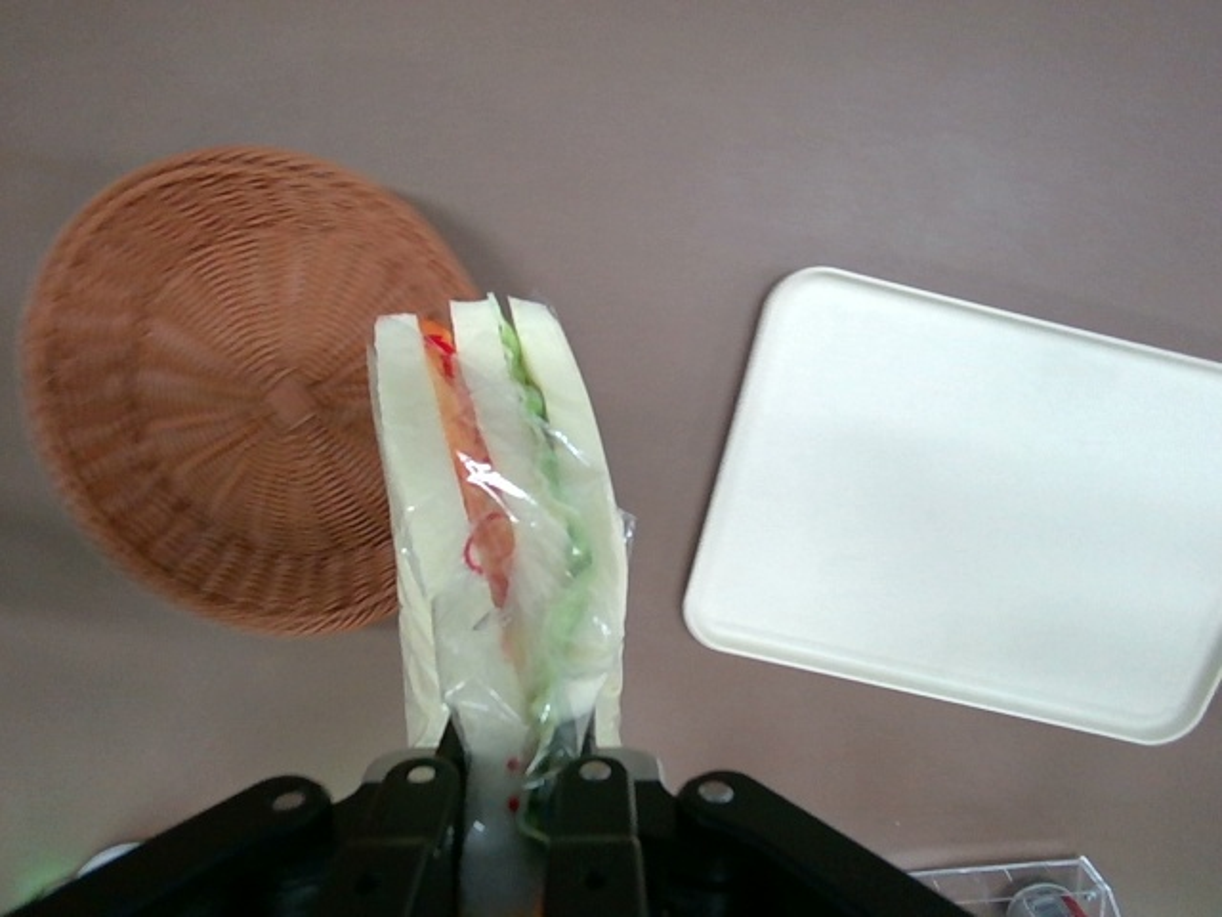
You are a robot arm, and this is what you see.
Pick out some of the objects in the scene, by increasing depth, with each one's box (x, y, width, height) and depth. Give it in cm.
- brown wicker basket: [23, 147, 452, 487], 47.3 cm
- white rectangular tray: [684, 267, 538, 476], 49.5 cm
- clear plastic container: [911, 856, 210, 61], 56.7 cm

